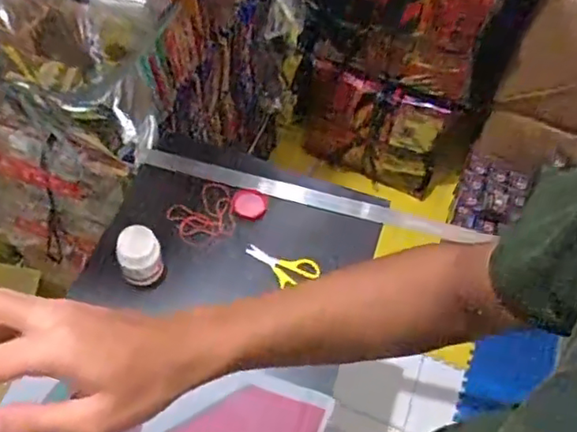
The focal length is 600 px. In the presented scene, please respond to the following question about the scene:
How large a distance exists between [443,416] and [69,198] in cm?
104.1

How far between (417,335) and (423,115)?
1211mm

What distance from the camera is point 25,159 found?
1076 millimetres

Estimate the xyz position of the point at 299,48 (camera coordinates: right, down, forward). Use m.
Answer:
(0.029, -0.446, 1.606)

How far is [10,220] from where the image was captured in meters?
1.284

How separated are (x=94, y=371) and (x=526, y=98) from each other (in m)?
1.482

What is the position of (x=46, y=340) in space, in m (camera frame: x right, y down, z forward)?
(-0.126, 0.065, 0.316)

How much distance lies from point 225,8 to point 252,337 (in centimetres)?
96.2

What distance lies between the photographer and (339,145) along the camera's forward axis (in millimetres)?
1874

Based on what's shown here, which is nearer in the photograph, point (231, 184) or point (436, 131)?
point (231, 184)

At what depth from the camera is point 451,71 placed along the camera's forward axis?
147.0 centimetres

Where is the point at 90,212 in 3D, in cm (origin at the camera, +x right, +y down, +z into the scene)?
(-36.9, -0.7, 112.5)

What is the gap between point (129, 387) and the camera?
1.098 ft

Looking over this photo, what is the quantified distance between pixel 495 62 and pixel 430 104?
183mm

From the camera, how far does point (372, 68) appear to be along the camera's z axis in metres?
1.608

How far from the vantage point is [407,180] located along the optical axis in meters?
1.863

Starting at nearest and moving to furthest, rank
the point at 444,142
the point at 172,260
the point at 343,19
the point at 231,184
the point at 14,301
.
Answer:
the point at 14,301 < the point at 172,260 < the point at 231,184 < the point at 343,19 < the point at 444,142

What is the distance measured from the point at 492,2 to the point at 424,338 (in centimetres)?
104.3

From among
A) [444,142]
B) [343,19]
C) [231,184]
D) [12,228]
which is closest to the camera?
[231,184]

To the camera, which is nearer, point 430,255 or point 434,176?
point 430,255

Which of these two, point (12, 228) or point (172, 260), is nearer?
point (172, 260)

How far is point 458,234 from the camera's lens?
95.9 centimetres

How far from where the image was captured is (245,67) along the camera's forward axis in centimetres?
144.4
